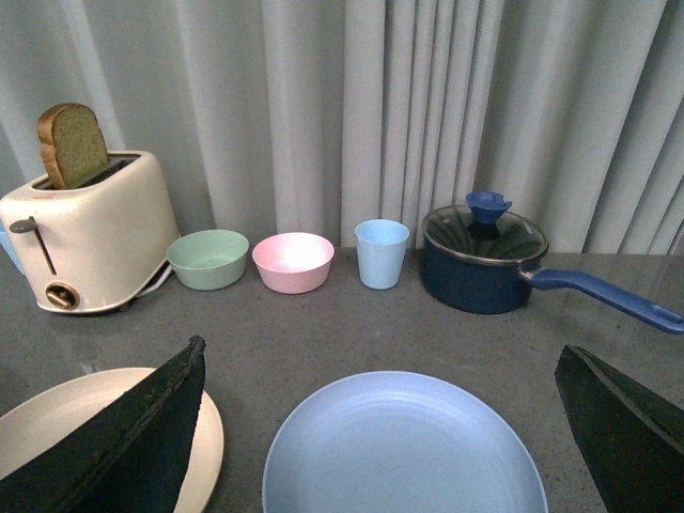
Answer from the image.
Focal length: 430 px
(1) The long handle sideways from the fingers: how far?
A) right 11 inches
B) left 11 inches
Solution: A) right 11 inches
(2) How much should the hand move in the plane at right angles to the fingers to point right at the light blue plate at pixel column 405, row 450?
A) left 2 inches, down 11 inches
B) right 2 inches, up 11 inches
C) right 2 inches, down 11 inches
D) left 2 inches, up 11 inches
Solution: C) right 2 inches, down 11 inches
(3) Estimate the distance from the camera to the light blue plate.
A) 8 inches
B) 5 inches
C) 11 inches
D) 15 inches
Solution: D) 15 inches
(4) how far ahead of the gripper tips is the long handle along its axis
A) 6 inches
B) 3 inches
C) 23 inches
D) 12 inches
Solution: D) 12 inches
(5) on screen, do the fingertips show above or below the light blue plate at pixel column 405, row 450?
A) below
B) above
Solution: B) above
